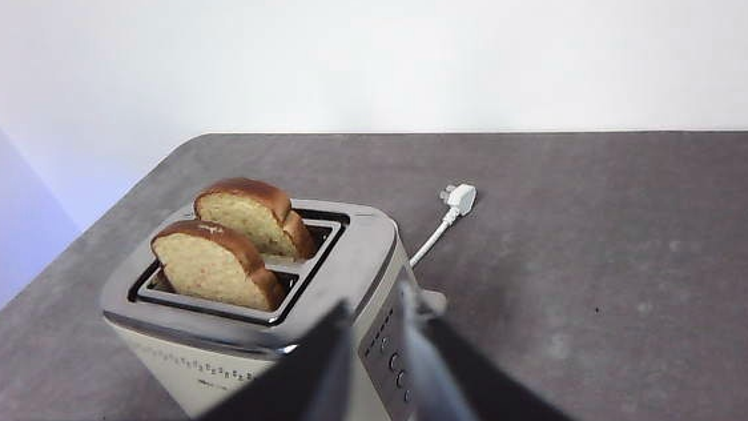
Q1. Determine whether the toaster is within 0.19 m of the end-effector fingertips.
[A] Yes
[B] No
A1. B

Q2. How far would the fingers have to move in a straight line to touch the bread at 209,261?
[A] 0.187 m
[B] 0.358 m
A2. B

